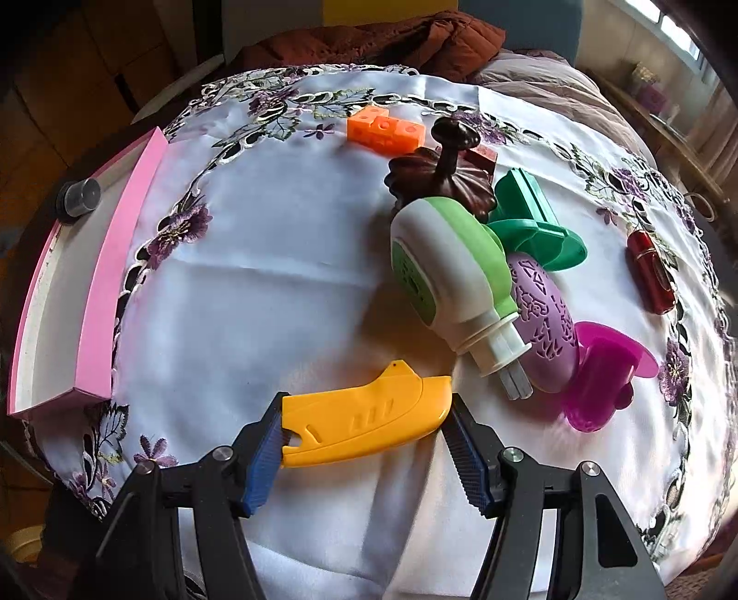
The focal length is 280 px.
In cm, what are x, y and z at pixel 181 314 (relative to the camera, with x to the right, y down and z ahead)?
(-10.7, -0.5, 13.8)

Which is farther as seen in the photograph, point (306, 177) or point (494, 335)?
point (306, 177)

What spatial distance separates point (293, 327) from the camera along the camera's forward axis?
135mm

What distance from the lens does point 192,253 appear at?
0.15 m

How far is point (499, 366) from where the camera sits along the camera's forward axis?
0.10 metres

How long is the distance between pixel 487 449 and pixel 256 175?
21.7 centimetres

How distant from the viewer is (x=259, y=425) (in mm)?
88

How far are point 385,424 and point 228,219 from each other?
0.520 feet

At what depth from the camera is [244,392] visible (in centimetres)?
12.3

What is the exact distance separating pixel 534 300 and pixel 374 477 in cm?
10.6

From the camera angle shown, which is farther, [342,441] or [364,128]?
[364,128]

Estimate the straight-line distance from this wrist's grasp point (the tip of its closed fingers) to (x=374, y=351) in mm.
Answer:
24

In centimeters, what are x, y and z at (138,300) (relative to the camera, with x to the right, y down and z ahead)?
(-15.3, -1.5, 14.4)

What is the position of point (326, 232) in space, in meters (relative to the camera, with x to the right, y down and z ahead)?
(-0.023, -0.052, 0.157)

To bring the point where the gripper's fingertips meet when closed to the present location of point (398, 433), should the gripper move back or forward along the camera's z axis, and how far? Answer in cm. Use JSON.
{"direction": "back", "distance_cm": 3.6}

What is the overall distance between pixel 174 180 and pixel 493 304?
27.8 cm

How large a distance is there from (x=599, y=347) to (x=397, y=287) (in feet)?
0.35

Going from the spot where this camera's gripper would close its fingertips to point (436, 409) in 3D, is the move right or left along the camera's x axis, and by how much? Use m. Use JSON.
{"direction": "right", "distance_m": 0.023}

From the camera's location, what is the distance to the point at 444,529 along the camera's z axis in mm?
97

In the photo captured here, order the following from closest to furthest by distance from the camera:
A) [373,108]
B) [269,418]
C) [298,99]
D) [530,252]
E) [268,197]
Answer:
[269,418] → [530,252] → [268,197] → [373,108] → [298,99]

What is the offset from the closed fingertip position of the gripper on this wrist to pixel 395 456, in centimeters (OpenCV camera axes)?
(1.1, 2.0, -1.8)

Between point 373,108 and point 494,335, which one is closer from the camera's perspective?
point 494,335

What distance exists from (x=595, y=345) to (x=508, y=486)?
84mm

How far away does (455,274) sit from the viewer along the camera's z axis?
0.09 metres

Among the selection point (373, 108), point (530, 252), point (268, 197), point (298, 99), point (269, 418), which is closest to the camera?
point (269, 418)

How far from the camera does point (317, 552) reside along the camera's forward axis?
0.09 metres

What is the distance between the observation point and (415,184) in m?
0.13
